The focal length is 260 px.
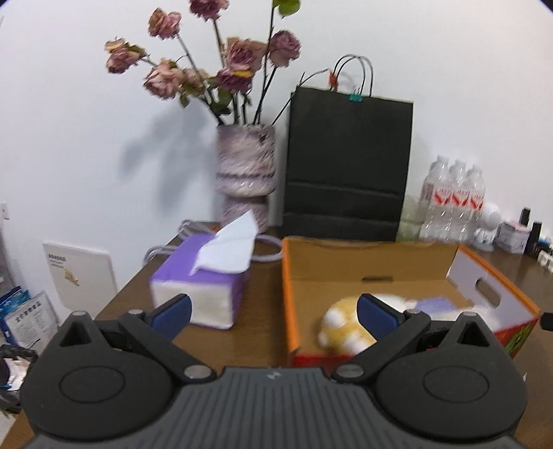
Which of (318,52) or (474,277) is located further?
(318,52)

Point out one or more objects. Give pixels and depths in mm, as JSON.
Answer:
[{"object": "yellow-and-white plush toy", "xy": [341, 325], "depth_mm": 240}, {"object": "black paper bag", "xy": [348, 165], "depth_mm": 504}, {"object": "purple tissue box", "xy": [207, 287], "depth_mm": 271}]

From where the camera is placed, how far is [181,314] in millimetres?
121

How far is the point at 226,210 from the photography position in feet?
1.85

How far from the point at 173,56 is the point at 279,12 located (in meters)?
0.39

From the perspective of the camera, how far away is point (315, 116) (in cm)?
48.2

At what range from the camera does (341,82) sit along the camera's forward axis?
21.41 inches

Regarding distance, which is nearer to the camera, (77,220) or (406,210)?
(406,210)

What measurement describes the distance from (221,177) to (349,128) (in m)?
0.28

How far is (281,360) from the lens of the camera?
251 millimetres

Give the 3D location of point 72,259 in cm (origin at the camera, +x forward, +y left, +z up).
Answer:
(77.1, 78.8, -12.7)

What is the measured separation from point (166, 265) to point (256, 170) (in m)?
0.29

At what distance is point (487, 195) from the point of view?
1.936ft

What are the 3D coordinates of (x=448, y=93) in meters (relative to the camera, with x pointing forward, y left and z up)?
(0.515, -0.455, 0.351)

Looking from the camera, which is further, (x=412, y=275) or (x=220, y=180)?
(x=220, y=180)

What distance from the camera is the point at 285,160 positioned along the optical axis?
1.952 ft

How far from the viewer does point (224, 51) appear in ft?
1.18

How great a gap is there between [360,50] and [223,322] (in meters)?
0.65
